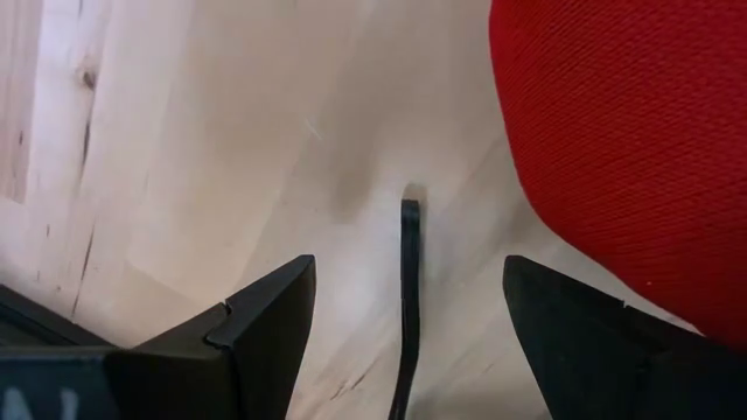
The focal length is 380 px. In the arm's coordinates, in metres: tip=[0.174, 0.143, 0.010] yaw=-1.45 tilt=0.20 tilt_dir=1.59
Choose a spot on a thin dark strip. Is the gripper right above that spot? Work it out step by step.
Thin dark strip: pixel (410, 291)
Spot straight below the gripper: (415, 258)
Gap right in the picture ≈ -0.002 m
Gap up in the picture ≈ -0.013 m
Picture right, in the arm's axes = (cos(yaw), sin(yaw)) = (cos(-1.45), sin(-1.45)) = (0.121, -0.993)
Picture up, in the arm's axes = (-sin(yaw), cos(yaw)) = (0.993, 0.121)
Move = gap right * picture right + gap up * picture up = -0.002 * (0.121, -0.993) + (-0.013) * (0.993, 0.121) = (-0.013, 0.000) m
New position = tip + move = (0.174, 0.143) + (-0.013, 0.000) = (0.161, 0.143) m
Distance to move = sqrt((-0.013)^2 + 0.000^2) = 0.013 m
Lined up (within 0.02 m)? 0.013 < 0.02, so yes
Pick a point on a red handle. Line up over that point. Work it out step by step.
Red handle: pixel (630, 128)
Spot straight below the gripper: (415, 258)
Gap right in the picture ≈ 0.036 m
Gap up in the picture ≈ 0.047 m
Picture right, in the arm's axes = (cos(yaw), sin(yaw)) = (cos(-1.45), sin(-1.45)) = (0.121, -0.993)
Picture up, in the arm's axes = (-sin(yaw), cos(yaw)) = (0.993, 0.121)
Move = gap right * picture right + gap up * picture up = 0.036 * (0.121, -0.993) + 0.047 * (0.993, 0.121) = (0.051, -0.030) m
New position = tip + move = (0.174, 0.143) + (0.051, -0.030) = (0.225, 0.113) m
Distance to move = sqrt(0.051^2 + (-0.030)^2) = 0.059 m
Lined up before the move (within 0.02 m)? 0.059 >= 0.02, so no
